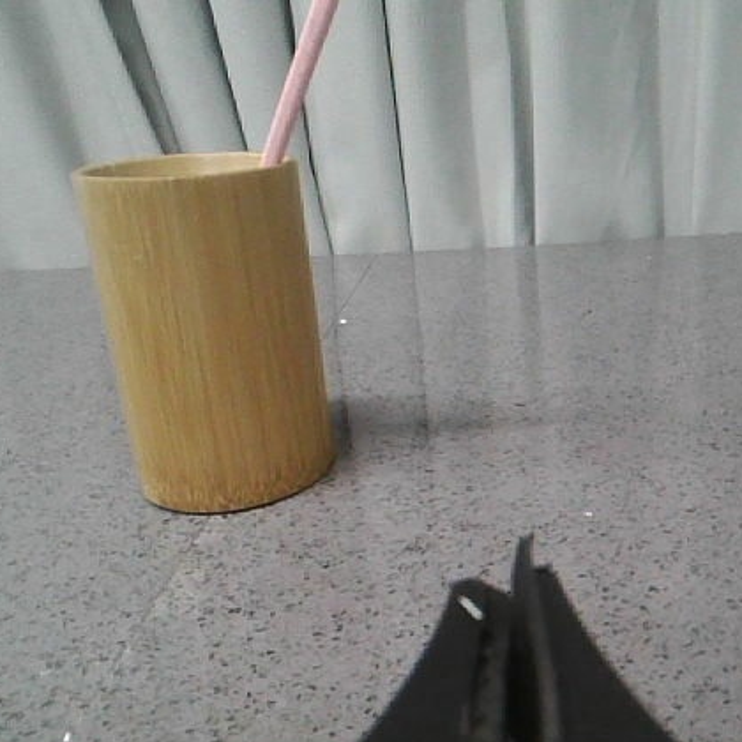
In the image, does the holder at (212, 327) appear up or down from the chopstick at (301, 80)? -> down
Is the gripper positioned right of where the chopstick at (301, 80) is? (Y/N) -> Y
left or right: which way should the holder at (212, 327) move to be centred horizontally in the shot? -> right
